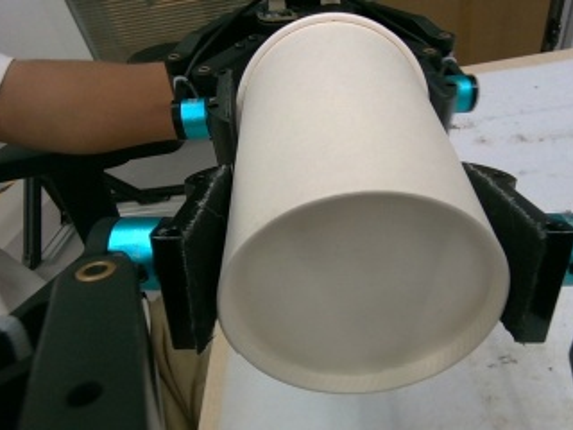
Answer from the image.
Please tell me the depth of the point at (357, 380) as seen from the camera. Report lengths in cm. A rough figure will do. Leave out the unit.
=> 9
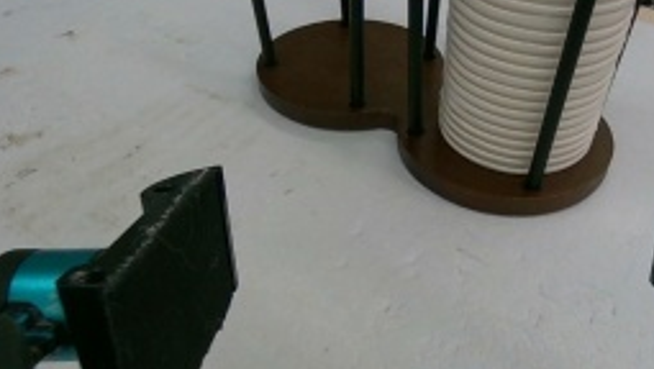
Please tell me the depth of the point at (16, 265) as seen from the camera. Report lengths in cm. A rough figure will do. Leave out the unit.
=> 9
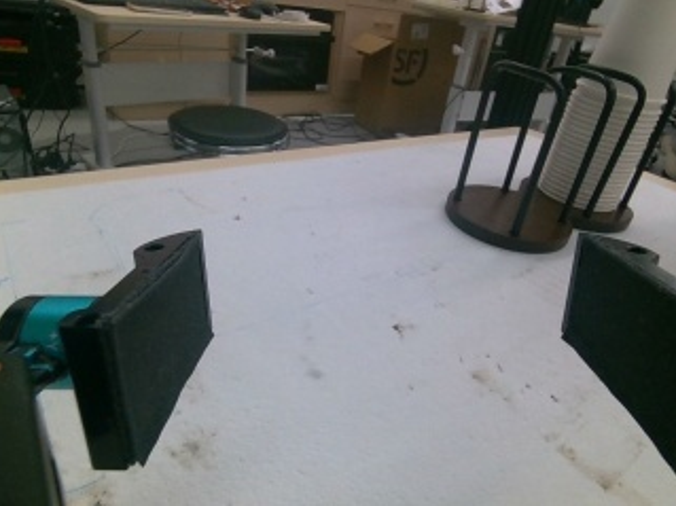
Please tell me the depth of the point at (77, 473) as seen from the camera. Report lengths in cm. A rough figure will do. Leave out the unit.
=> 17
